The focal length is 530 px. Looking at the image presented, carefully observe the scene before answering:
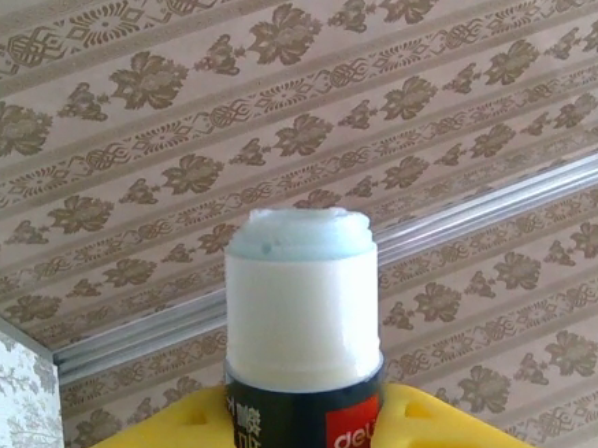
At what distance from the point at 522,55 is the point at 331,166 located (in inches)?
10.49

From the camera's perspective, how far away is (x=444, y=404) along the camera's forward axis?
8.2 centimetres

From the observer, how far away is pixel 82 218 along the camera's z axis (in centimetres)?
61.5

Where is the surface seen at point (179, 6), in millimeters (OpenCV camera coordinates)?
(-102, -186, 454)

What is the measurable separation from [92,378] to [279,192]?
0.43 meters

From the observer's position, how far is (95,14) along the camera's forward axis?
0.43 meters

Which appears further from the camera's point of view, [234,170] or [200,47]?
[234,170]

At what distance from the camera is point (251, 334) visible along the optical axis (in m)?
0.08

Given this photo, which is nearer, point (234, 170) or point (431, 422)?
point (431, 422)

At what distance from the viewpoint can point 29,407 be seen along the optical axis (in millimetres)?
655

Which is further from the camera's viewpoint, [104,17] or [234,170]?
[234,170]

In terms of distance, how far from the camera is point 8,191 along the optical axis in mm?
546

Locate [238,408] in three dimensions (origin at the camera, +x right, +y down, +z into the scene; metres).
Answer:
(-0.009, 0.028, 0.080)

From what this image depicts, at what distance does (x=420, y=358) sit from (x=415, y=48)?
436 mm

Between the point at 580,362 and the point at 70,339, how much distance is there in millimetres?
747

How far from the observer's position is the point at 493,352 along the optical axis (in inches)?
30.26

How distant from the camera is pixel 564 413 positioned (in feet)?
2.34
